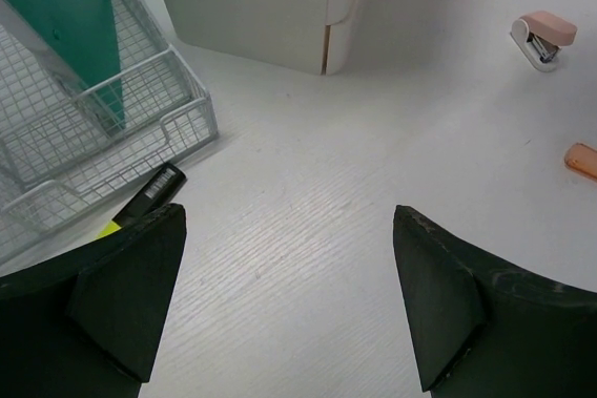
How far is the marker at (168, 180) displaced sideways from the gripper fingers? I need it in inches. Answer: Should be 4.8 inches left.
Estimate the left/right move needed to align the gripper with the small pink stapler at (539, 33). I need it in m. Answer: Just about 0.255 meters right.
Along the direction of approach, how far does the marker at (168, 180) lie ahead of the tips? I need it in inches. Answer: 6.0 inches more.
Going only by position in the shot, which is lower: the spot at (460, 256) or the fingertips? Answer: In the shot, the spot at (460, 256) appears lower than the fingertips.
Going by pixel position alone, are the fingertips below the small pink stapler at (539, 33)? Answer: Yes.
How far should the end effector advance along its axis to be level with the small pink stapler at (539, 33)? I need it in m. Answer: 0.306 meters along the approach axis.
